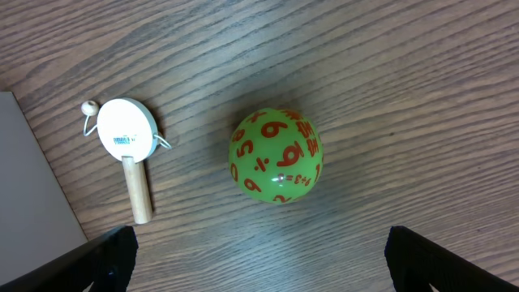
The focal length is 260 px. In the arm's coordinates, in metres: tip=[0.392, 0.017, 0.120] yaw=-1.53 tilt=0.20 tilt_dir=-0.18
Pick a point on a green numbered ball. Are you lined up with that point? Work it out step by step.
Green numbered ball: at (276, 145)
Spot straight below the gripper: (252, 178)
Offset right in the picture ≈ 0.014 m
Offset up in the picture ≈ 0.020 m
Picture right, in the arm's axes = (cos(yaw), sin(yaw)) = (cos(-1.53), sin(-1.53)) = (0.041, -0.999)
Picture up, in the arm's axes = (-sin(yaw), cos(yaw)) = (0.999, 0.041)
Move = offset right × picture right + offset up × picture up = 0.014 × (0.041, -0.999) + 0.020 × (0.999, 0.041) = (0.021, -0.013) m
Goal = tip + move = (0.392, 0.017) + (0.021, -0.013) = (0.413, 0.004) m
Distance to move = √(0.021² + (-0.013)²) = 0.025 m
Lined up (within 0.02 m)? 0.025 ≥ 0.02, so no
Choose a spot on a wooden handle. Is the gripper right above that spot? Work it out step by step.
Wooden handle: at (134, 169)
Spot straight below the gripper: (252, 178)
Offset right in the picture ≈ -0.093 m
Offset up in the picture ≈ -0.011 m (measured in the arm's xy plane; from this camera angle, the point appears above the landing spot)
Picture right, in the arm's axes = (cos(yaw), sin(yaw)) = (cos(-1.53), sin(-1.53)) = (0.041, -0.999)
Picture up, in the arm's axes = (-sin(yaw), cos(yaw)) = (0.999, 0.041)
Move = offset right × picture right + offset up × picture up = -0.093 × (0.041, -0.999) + (-0.011) × (0.999, 0.041) = (-0.015, 0.092) m
Goal = tip + move = (0.392, 0.017) + (-0.015, 0.092) = (0.377, 0.109) m
Distance to move = √((-0.015)² + 0.092²) = 0.093 m
Lined up (within 0.02 m)? 0.093 ≥ 0.02, so no
